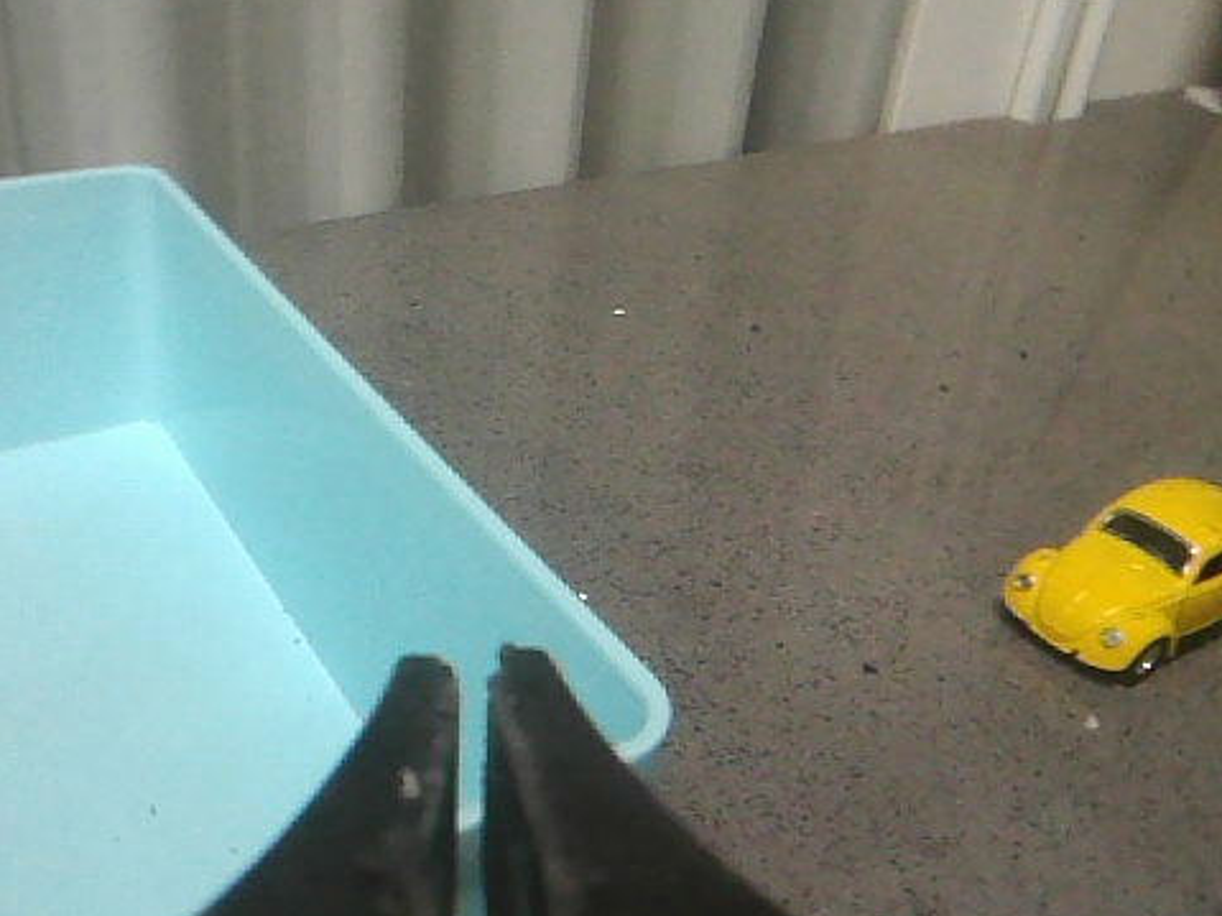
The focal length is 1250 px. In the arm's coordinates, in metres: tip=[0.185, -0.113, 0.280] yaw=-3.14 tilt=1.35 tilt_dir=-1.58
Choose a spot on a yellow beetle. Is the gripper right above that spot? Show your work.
Yellow beetle: at (1185, 554)
Spot straight below the gripper: below the picture
Error right in the picture ≈ 0.238 m
Error up in the picture ≈ 0.233 m
Picture right, in the arm's axes = (cos(yaw), sin(yaw)) = (cos(-3.14), sin(-3.14)) = (-1.000, -0.002)
Picture up, in the arm's axes = (-sin(yaw), cos(yaw)) = (0.002, -1.000)
Move = error right * picture right + error up * picture up = 0.238 * (-1.000, -0.002) + 0.233 * (0.002, -1.000) = (-0.238, -0.233) m
Goal = tip + move = (0.185, -0.113) + (-0.238, -0.233) = (-0.053, -0.346) m
Distance to move = sqrt((-0.238)^2 + (-0.233)^2) = 0.333 m
Lined up (within 0.02 m)? 0.333 >= 0.02, so no
